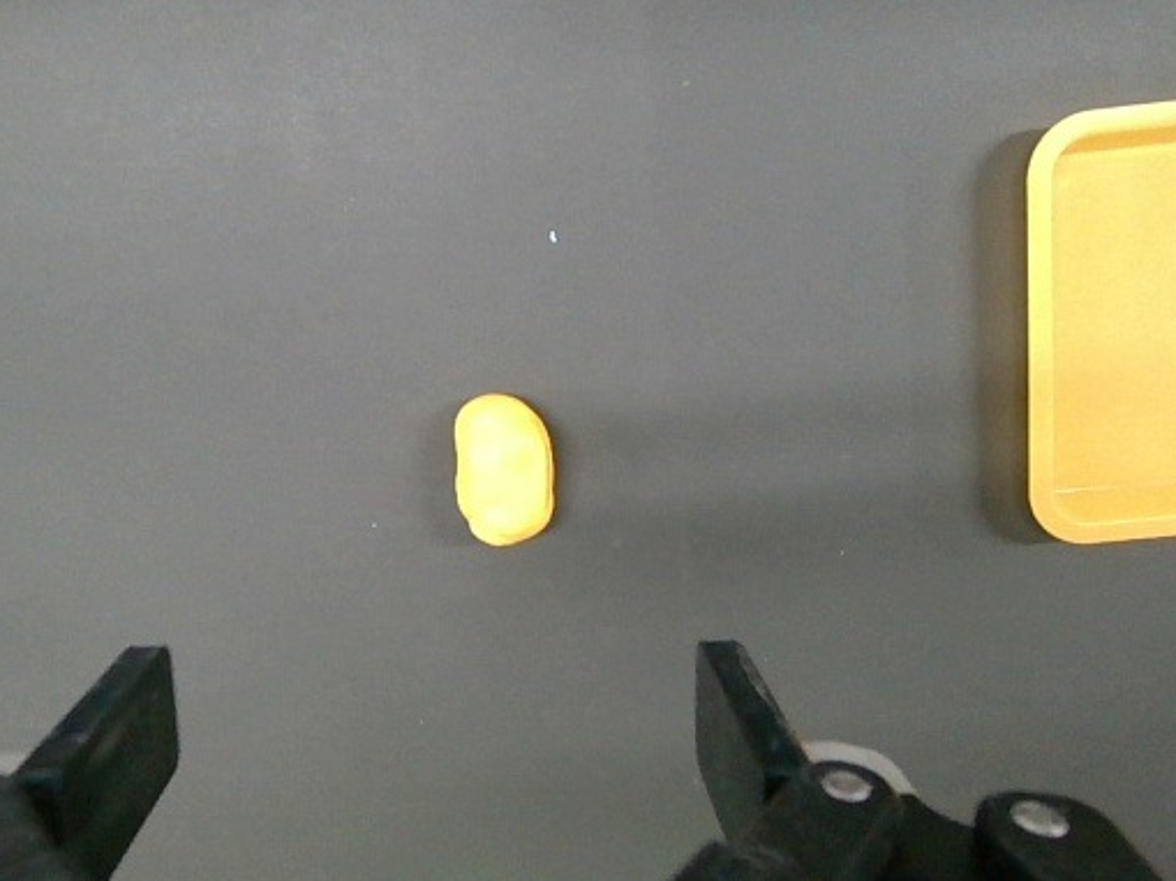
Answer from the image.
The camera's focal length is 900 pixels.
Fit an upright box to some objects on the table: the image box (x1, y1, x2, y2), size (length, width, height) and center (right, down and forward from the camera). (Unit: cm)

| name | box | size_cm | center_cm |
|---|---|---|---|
| yellow oval object | [455, 393, 554, 546] | [8.9, 5.9, 3.7] | [-5.3, 1.5, 56.2] |

